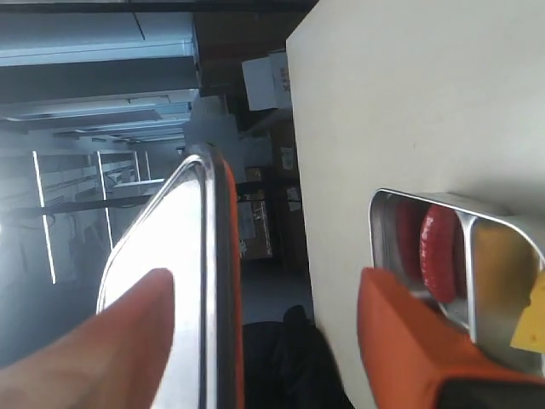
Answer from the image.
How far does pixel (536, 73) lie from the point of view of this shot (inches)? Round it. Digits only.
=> 11
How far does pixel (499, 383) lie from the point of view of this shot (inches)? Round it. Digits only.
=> 3
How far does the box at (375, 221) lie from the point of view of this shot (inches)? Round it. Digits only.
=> 16
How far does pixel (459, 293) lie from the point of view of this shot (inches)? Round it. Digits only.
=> 15
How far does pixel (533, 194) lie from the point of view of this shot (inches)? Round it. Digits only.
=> 11
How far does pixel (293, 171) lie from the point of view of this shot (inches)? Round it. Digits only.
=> 78
